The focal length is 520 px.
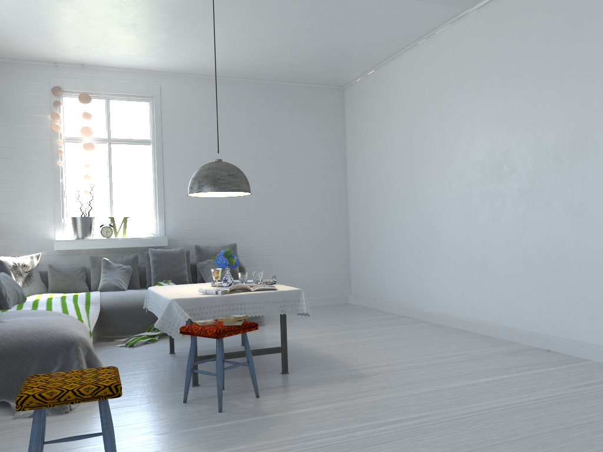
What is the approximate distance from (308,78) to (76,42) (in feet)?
11.3

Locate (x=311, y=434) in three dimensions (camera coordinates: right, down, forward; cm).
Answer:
(6, 118, 309)

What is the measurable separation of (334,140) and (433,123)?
8.20ft

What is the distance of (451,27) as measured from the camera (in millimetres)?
6233

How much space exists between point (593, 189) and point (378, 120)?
3.82m

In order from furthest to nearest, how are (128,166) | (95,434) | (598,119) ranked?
(128,166), (598,119), (95,434)

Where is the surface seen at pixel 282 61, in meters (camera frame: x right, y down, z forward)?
(-0.27, -2.49, 7.48)

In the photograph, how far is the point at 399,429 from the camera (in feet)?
10.3

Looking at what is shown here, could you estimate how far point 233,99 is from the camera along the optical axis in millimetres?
8189

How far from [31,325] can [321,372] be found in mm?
2378

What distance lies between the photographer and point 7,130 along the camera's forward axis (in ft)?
23.0

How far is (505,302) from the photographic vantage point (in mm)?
5557

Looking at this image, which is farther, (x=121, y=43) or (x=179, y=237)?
(x=179, y=237)

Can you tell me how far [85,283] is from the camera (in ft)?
22.6

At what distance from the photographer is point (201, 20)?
5.99 metres

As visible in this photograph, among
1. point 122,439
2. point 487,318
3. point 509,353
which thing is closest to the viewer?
point 122,439

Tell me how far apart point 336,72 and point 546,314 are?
15.8ft

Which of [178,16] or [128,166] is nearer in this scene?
[178,16]

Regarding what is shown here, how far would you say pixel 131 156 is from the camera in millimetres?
7677

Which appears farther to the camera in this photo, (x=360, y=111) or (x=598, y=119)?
(x=360, y=111)

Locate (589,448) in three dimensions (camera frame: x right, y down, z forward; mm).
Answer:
(1529, 1132, 2770)

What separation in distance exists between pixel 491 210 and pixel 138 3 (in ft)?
14.3

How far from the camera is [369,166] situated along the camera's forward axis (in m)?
8.16
